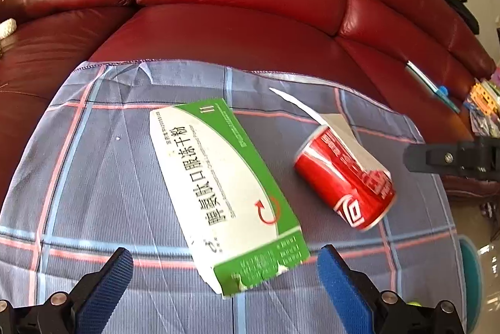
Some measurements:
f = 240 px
Operator: Estimate, in the real 3D scene, the distance from the checked cloth at <112, 206> to the green-and-white carton at <224, 190>. Tell me briefly.
Robot: Looks like 0.095 m.
Operator: What's the green-and-white carton at <224, 190>'s width? Tell me briefly.
Robot: 0.078 m, roughly.
Operator: Tell me the distance between the red leather sofa at <229, 13> and the red soda can at <344, 183>. Tell me briefly.
Robot: Best guess: 0.605 m.
